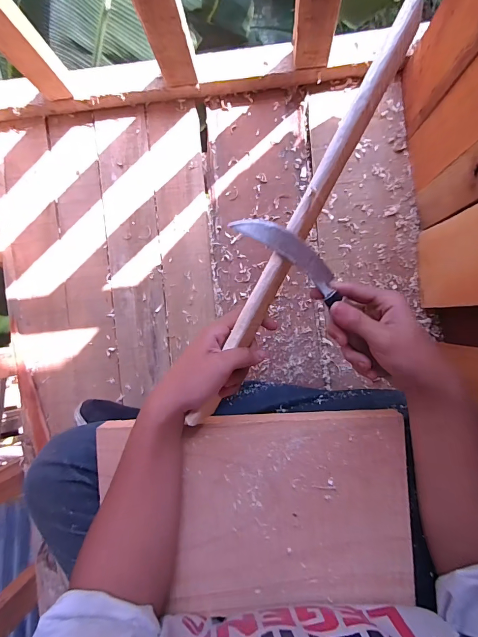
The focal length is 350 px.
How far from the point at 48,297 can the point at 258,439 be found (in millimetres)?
465

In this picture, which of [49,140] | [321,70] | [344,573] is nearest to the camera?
[344,573]

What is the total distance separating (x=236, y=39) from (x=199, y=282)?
62.46 inches

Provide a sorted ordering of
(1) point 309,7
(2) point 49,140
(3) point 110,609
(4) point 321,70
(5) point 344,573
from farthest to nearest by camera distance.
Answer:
(2) point 49,140, (4) point 321,70, (1) point 309,7, (5) point 344,573, (3) point 110,609

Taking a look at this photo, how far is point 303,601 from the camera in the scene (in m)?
0.364

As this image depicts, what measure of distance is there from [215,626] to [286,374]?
33.5 centimetres

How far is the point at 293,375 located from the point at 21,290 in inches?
19.80

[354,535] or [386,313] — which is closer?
[386,313]

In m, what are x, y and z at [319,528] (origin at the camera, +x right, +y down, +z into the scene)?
(0.086, 0.224, 0.368)

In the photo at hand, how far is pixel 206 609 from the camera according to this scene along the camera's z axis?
372 mm

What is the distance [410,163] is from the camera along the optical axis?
553mm

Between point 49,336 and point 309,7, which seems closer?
point 309,7

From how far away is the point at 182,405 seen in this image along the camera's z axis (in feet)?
1.062

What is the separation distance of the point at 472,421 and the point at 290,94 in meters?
0.548

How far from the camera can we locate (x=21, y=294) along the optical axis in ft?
2.028

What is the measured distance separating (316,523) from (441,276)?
365mm

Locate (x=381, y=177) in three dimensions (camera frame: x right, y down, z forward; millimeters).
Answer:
(230, -227, 557)

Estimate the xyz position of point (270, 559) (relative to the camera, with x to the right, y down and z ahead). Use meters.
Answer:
(0.034, 0.256, 0.368)

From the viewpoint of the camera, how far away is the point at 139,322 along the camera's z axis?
1.980 ft

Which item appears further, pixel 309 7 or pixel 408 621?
pixel 309 7

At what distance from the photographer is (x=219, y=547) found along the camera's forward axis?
37.4cm

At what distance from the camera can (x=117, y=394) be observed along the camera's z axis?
2.000ft

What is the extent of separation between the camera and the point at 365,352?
0.331 meters
